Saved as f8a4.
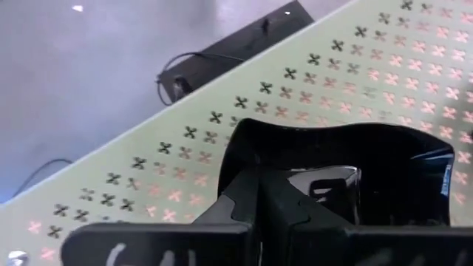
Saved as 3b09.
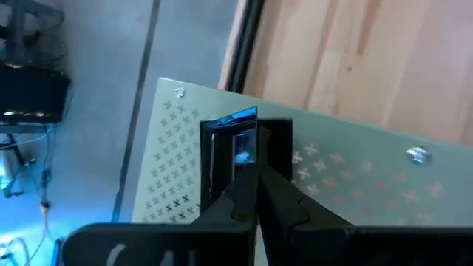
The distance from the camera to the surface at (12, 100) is 203.1 centimeters.
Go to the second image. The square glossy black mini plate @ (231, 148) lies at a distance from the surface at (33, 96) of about 272.0 centimeters.
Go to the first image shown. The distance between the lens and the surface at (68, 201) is 12.8 centimeters.
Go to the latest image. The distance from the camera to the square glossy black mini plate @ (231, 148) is 15.3 centimeters.
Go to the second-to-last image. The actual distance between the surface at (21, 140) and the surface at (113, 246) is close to 153.4 centimeters.
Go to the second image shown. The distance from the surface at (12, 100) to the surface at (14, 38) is 73.4 centimeters.
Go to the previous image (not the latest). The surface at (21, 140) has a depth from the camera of 115.9 centimeters.
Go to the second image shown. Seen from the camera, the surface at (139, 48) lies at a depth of 180.1 centimeters.
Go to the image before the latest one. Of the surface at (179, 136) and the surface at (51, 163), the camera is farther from the surface at (51, 163).
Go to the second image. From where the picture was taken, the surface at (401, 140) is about 12.4 centimeters away.
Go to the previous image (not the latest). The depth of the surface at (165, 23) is 121.7 centimeters.
